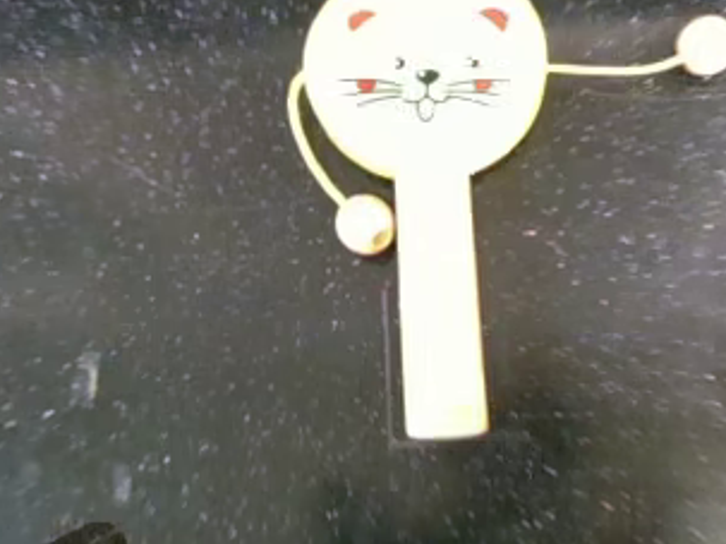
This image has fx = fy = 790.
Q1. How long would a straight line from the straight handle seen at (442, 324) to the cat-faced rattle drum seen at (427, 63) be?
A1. 5.3 cm

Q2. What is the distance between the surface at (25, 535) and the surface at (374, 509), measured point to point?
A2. 6.9 cm

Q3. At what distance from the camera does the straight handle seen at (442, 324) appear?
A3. 14.8 cm

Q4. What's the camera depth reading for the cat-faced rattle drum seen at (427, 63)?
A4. 15.8 cm

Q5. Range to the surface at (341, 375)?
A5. 16.0 cm

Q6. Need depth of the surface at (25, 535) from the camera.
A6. 16.5 cm

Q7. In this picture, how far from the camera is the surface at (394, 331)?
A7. 16.0 cm

